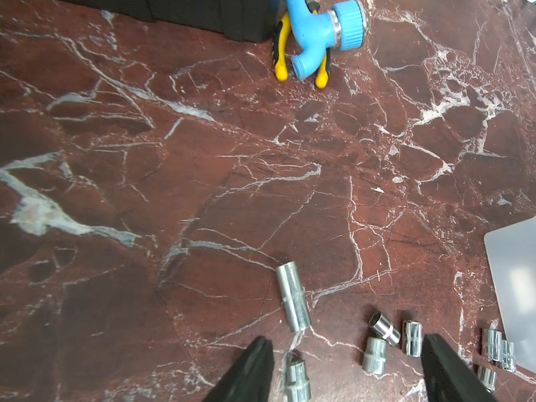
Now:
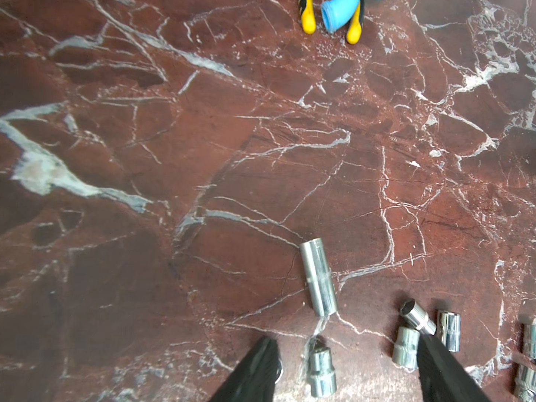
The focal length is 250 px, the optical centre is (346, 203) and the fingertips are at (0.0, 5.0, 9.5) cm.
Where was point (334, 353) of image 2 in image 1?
[309, 365]
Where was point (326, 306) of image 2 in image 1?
[300, 323]
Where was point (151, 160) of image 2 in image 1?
[139, 199]
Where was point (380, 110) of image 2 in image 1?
[347, 144]
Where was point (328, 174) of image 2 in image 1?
[301, 203]
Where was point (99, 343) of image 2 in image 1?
[90, 369]
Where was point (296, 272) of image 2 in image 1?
[273, 293]
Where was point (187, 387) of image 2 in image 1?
out of view
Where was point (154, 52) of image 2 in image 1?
[142, 103]
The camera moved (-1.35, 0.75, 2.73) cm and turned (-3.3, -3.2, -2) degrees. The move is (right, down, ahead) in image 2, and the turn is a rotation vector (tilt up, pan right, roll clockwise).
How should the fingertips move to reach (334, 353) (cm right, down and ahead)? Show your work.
Same point in image 1: (309, 365)
Lens distortion: small
Corrected for the turn = (309, 365) rotated by (3.3, 3.2, 2) degrees = (319, 343)
Parallax in x = 319 − 334 = -15 px
Pixels from centre = 319 − 346 = -27 px
Depth = (focal length × move right − pixels from centre × move ahead) / parallax = (250 × (-1.35) − (-27) × 2.73) / (-15) = (-337.5 − (-73.71)) / (-15) = -263.79 / (-15) = 17.6 cm
Right of the camera ≈ -0.9 cm
Down from the camera ≈ 9.9 cm
Offset = (right, down, depth) − fingertips = (-0.9, 9.9, 17.6) − (0.0, 5.0, 9.5) = (-0.9, 4.9, 8.1) cm
Between the fingers? no
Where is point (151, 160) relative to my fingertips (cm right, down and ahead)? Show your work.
Same point in image 1: (139, 199)
Lens distortion: small, but non-square pixels can throw off triangulation
Depth ≈ 16.1 cm
Right of the camera ≈ -12.7 cm
Down from the camera ≈ -2.6 cm
Offset = (right, down, depth) − fingertips = (-12.7, -2.6, 16.1) − (0.0, 5.0, 9.5) = (-12.7, -7.6, 6.6) cm
Between the fingers? no
